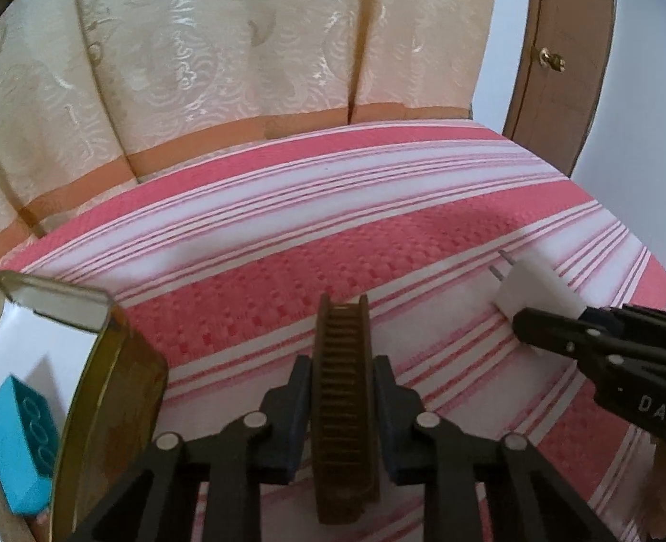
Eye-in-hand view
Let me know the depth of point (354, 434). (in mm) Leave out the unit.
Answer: 96
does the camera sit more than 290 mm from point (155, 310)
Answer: no
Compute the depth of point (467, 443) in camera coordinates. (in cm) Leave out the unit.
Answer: 6.2
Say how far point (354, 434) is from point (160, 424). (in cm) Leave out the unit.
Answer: 8.8
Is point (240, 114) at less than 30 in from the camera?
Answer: yes
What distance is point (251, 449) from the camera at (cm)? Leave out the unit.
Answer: 6.6
